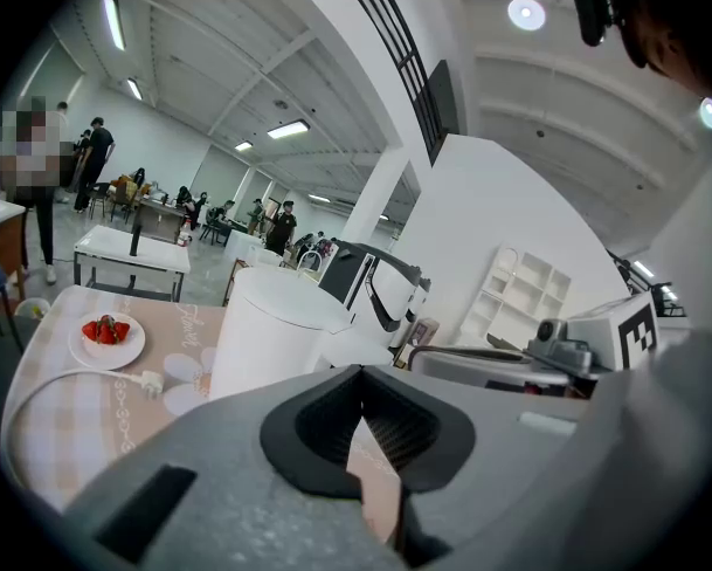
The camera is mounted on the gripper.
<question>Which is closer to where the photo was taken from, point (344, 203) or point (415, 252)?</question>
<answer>Point (415, 252)</answer>
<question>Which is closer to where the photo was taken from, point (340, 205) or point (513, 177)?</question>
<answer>Point (513, 177)</answer>
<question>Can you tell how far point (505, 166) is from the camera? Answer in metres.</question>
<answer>1.92 m</answer>
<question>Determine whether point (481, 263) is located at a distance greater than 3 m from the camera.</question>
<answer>No</answer>
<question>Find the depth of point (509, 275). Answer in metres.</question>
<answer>1.82 m</answer>
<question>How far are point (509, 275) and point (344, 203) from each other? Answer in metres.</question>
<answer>4.71 m</answer>
